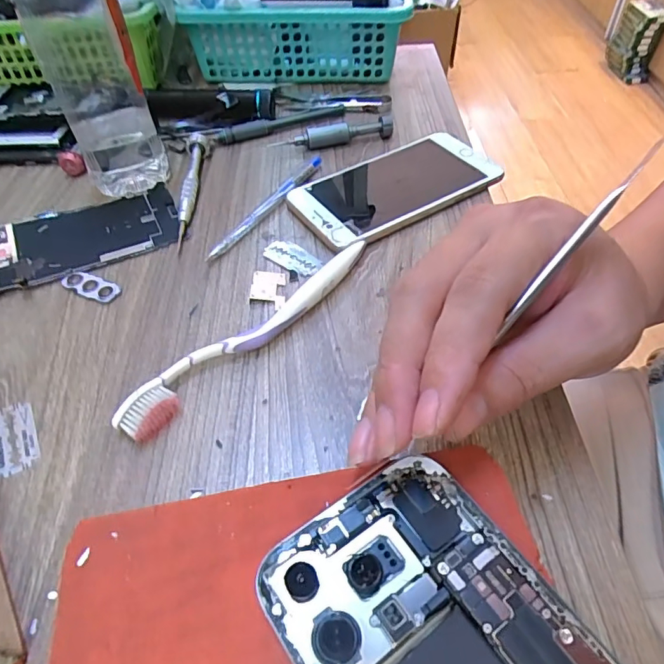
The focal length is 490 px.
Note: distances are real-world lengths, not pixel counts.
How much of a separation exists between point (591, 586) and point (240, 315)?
22.0 centimetres

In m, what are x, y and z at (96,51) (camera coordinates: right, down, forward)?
(-0.220, -0.261, 0.459)

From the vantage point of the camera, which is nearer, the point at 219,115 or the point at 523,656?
the point at 523,656

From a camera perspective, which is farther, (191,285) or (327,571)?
(191,285)

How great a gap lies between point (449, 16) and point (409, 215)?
185.0 centimetres

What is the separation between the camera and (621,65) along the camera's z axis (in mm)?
1967

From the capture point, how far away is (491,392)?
0.563 ft

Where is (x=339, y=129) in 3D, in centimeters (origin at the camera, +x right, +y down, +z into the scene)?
(0.6, -16.9, 41.1)

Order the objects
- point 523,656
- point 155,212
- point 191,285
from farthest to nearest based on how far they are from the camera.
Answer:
point 155,212, point 191,285, point 523,656

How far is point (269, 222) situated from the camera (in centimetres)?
35.4

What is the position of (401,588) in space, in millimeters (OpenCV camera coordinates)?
(22, 82, 156)

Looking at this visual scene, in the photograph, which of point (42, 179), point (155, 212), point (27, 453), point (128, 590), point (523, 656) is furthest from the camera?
point (42, 179)

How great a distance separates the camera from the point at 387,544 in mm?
165

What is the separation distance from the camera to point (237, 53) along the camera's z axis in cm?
48.2

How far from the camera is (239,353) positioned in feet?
0.91

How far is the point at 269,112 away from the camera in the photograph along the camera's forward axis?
456mm

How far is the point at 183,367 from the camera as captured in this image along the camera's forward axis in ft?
0.87

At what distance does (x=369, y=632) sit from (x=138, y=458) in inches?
5.64

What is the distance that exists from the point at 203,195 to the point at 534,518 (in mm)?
311

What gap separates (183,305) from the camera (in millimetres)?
307

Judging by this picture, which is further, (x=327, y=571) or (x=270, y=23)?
(x=270, y=23)

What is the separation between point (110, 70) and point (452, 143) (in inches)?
12.82

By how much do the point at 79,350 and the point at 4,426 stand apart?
5.4 cm
